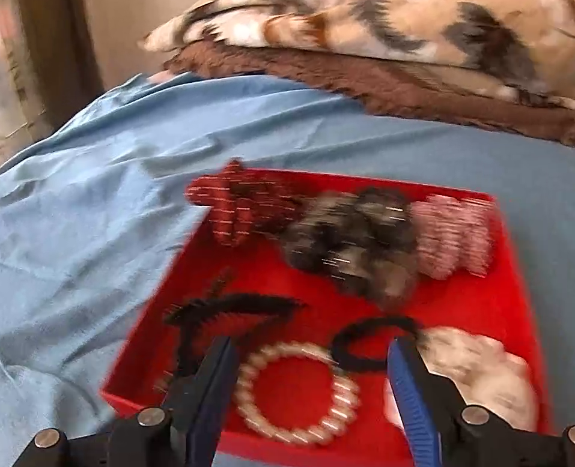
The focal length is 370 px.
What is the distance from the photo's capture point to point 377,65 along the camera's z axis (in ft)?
1.66

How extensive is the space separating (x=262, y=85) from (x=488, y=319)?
1.582ft

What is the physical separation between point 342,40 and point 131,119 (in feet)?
1.15

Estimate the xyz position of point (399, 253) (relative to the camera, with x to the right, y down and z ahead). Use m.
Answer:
(0.075, 0.013, 0.241)

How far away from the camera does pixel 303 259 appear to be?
243 mm

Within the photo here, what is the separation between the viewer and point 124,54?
3.214ft

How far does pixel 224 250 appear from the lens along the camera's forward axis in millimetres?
290

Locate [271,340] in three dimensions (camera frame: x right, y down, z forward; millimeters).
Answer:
(-10, 66, 224)

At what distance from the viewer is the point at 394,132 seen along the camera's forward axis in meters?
0.46

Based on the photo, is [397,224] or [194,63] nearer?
[397,224]

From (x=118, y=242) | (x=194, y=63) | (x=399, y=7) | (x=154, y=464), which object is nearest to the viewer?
(x=154, y=464)

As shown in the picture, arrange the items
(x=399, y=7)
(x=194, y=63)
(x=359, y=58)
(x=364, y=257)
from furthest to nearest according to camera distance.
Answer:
(x=194, y=63) > (x=359, y=58) > (x=399, y=7) > (x=364, y=257)

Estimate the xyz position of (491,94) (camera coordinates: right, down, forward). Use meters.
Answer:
(0.294, -0.209, 0.455)

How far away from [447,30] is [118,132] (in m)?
0.51

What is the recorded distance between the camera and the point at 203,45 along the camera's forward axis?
644 mm

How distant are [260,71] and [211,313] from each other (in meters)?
0.53

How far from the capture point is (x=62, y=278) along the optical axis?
28.6 centimetres

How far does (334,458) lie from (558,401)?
15.5 cm

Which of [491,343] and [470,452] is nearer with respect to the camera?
[470,452]

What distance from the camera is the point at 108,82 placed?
1038mm

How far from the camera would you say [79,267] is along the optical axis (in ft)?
0.97

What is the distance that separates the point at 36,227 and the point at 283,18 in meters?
0.45

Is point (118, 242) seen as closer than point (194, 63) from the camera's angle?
Yes
